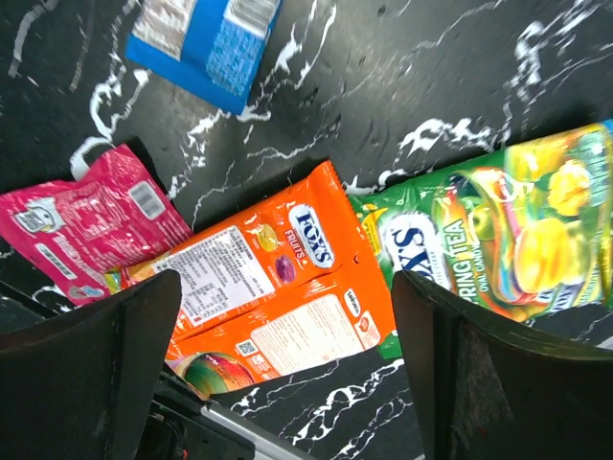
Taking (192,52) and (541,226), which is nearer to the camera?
(192,52)

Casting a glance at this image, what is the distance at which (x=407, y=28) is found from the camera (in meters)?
0.197

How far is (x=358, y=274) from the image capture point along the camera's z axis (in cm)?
24.5

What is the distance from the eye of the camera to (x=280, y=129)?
8.57 inches

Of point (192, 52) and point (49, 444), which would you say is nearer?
point (49, 444)

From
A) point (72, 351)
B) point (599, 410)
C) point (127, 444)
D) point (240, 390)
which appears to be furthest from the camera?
point (240, 390)

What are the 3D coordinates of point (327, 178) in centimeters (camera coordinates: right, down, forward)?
(1.2, -3.2, 21.9)

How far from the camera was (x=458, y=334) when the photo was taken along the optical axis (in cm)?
9.0

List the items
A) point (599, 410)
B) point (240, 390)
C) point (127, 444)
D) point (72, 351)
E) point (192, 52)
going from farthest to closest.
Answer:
1. point (240, 390)
2. point (192, 52)
3. point (127, 444)
4. point (72, 351)
5. point (599, 410)

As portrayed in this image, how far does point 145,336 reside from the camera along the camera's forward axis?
4.40 inches

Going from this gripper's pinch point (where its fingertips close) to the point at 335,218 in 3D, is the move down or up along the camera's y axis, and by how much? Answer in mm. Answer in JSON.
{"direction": "up", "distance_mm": 25}

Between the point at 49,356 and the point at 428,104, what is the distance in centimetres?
21.1

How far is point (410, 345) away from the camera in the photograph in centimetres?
12.5

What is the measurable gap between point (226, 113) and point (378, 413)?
0.930 feet

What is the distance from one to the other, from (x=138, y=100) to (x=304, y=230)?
11.7 cm

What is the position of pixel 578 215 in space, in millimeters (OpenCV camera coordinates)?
(159, -11, 218)

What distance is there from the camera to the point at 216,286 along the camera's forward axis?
0.773ft

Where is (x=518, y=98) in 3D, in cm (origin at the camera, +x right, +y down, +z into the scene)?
(12.2, -7.8, 21.6)

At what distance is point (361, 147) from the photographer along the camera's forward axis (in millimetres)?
225

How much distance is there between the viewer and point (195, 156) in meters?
0.222

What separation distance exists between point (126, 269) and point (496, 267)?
9.26 inches

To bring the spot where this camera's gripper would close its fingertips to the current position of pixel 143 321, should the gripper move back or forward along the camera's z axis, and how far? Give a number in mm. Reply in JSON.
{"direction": "back", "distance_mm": 38}

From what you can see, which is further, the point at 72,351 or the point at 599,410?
the point at 72,351

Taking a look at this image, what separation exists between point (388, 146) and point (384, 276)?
3.43 inches

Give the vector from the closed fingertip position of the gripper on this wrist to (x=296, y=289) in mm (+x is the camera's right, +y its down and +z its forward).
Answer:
(1, 19, 90)

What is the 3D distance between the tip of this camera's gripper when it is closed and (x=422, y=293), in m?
0.056

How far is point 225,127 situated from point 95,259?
11.8 centimetres
